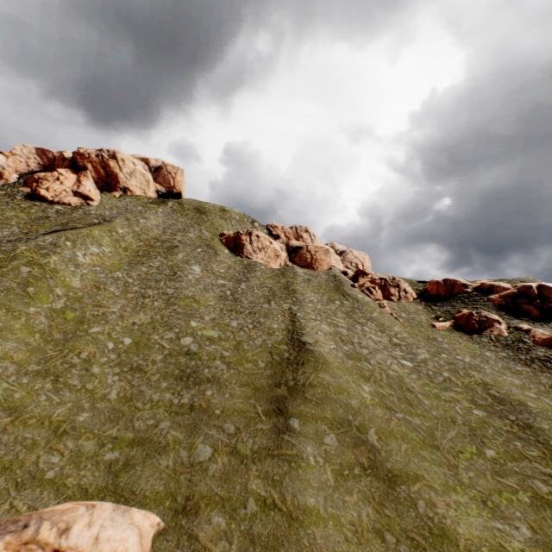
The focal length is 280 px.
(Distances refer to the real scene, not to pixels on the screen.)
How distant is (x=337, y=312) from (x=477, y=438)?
2070cm

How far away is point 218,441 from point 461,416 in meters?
21.0

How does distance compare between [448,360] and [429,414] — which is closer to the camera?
[429,414]

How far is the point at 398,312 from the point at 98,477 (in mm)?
44446

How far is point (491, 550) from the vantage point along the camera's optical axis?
14.3m

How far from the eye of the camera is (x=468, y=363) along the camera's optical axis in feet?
109

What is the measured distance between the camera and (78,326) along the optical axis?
27516 mm

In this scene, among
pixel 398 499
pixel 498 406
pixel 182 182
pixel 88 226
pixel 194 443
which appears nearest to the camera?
pixel 398 499

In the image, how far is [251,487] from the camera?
15828 mm

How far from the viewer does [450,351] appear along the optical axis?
3609 centimetres

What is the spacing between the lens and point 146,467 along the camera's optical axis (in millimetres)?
16688

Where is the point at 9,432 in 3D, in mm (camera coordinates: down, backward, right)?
(9740, -17172, -16608)

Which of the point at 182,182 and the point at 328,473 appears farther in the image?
the point at 182,182

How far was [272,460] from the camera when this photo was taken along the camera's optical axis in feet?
57.4

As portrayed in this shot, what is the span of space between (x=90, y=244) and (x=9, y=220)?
22.1 m

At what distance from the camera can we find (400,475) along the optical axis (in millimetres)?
17734

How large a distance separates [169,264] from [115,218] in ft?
70.4

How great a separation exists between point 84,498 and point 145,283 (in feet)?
87.5

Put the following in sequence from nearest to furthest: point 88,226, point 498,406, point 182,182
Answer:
point 498,406 < point 88,226 < point 182,182

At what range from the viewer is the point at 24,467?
15.6m

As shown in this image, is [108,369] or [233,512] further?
[108,369]

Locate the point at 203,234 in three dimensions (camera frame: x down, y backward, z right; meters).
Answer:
(-9.35, -61.72, -16.30)

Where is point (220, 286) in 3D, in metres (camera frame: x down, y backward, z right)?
(1.66, -42.59, -8.59)
